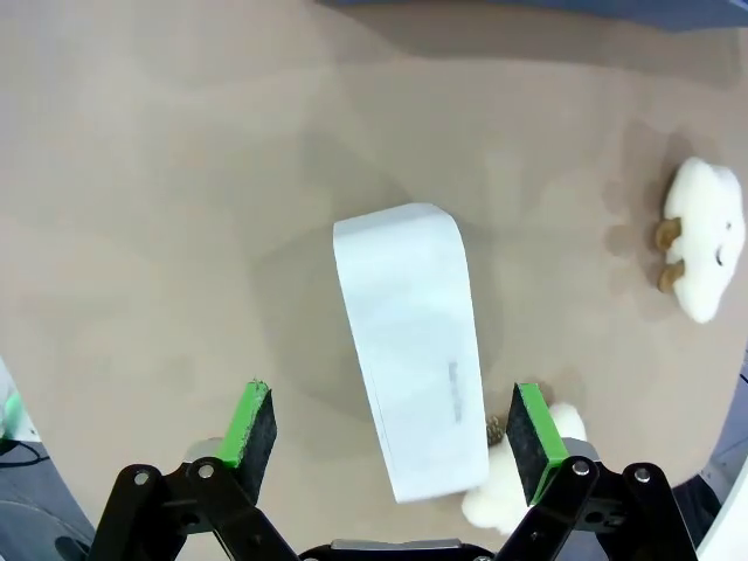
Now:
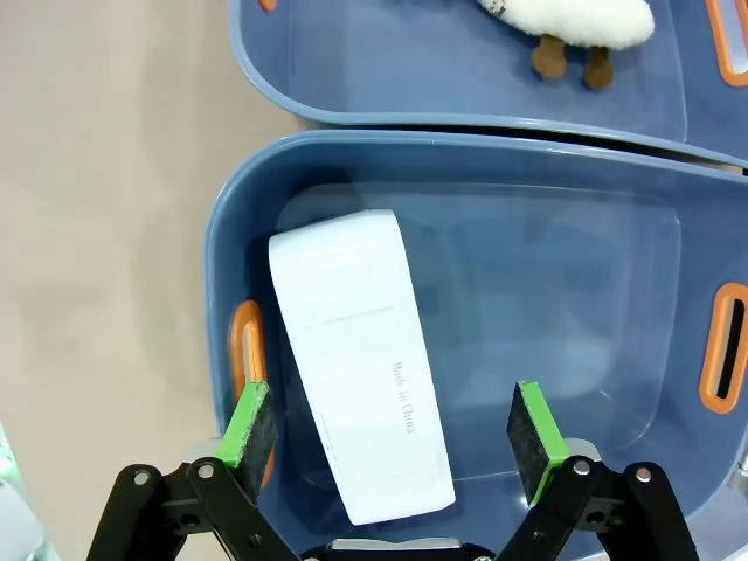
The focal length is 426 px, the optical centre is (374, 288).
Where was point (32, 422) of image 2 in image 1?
out of view
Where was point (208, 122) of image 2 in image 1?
out of view
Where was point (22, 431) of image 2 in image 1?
out of view
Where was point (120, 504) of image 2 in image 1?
on the gripper
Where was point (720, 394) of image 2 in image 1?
out of view
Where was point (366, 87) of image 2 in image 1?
out of view
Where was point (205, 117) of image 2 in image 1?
out of view
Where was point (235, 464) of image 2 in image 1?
on the gripper
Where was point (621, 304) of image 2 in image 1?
out of view
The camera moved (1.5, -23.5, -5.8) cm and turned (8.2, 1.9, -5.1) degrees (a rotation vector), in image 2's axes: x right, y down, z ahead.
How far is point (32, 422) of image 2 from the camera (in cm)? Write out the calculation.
In image 1: out of view, so can't triangulate
Depth by eye: about 22.3 cm
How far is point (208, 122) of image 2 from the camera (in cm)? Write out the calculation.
In image 1: out of view, so can't triangulate
Depth by eye: about 20.3 cm
